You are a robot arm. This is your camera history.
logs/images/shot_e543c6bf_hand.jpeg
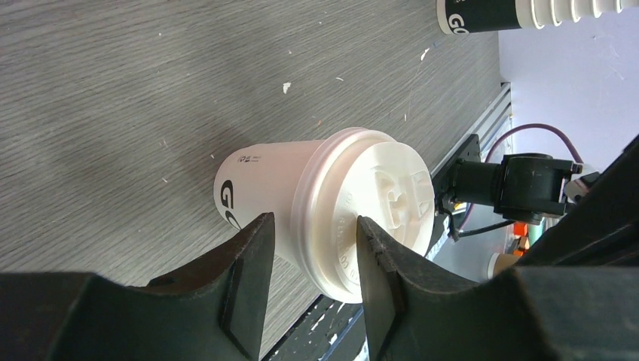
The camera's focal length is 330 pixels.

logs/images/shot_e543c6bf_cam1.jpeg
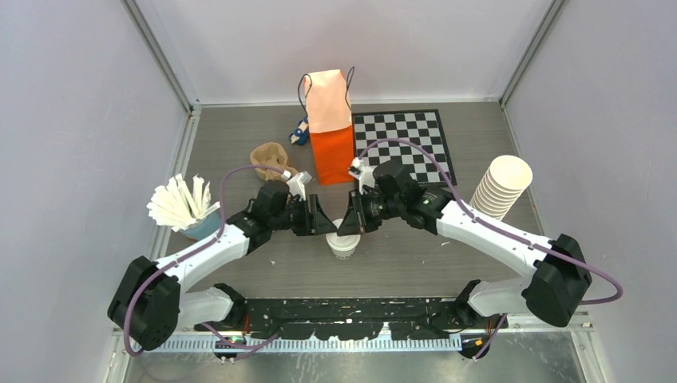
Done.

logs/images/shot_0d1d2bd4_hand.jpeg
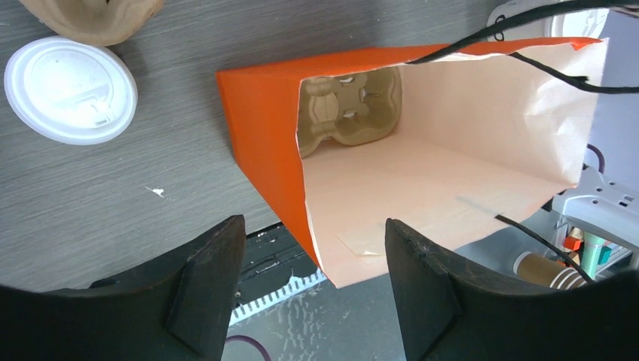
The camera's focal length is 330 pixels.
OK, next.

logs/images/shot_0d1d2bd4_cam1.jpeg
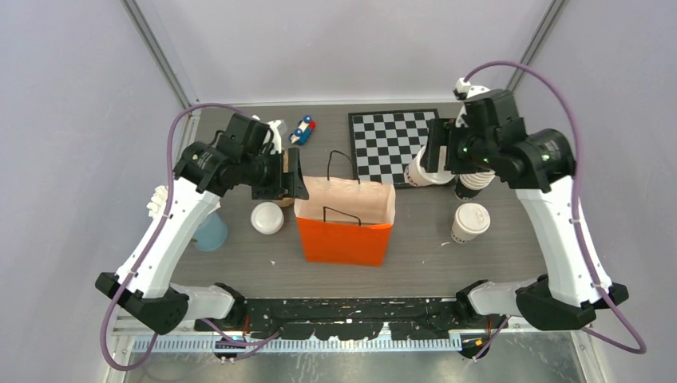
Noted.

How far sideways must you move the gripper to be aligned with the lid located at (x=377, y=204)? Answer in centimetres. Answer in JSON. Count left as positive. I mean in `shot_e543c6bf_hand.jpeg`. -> {"left_cm": -3}
